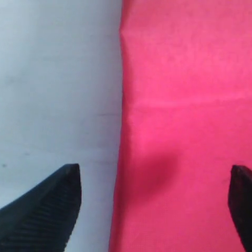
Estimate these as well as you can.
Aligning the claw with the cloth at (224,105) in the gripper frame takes 35 millimeters right and 28 millimeters up.
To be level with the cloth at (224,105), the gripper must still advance 30 millimeters.
